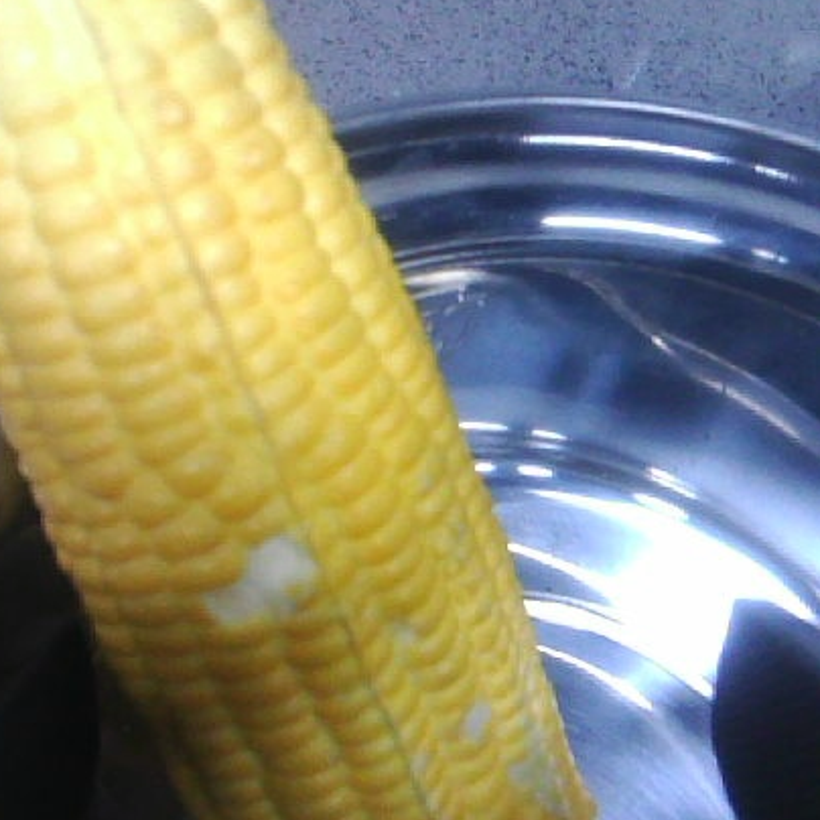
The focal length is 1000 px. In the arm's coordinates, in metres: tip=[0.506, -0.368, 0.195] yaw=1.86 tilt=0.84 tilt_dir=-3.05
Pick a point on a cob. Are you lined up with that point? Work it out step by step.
Cob: pixel (179, 309)
Where the gripper would land if lowered straight down: (406, 667)
Offset right in the image ~ -0.030 m
Offset up in the image ~ 0.021 m
Image right, in the arm's axes = (cos(yaw), sin(yaw)) = (cos(1.86), sin(1.86)) = (-0.285, 0.958)
Image up, in the arm's axes = (-sin(yaw), cos(yaw)) = (-0.958, -0.285)
Move = offset right * image right + offset up * image up = -0.030 * (-0.285, 0.958) + 0.021 * (-0.958, -0.285) = (-0.012, -0.035) m
New position = tip + move = (0.506, -0.368) + (-0.012, -0.035) = (0.494, -0.403) m
Length of the move = sqrt((-0.012)**2 + (-0.035)**2) = 0.037 m
Lined up (within 0.02 m)? 0.037 >= 0.02, so no
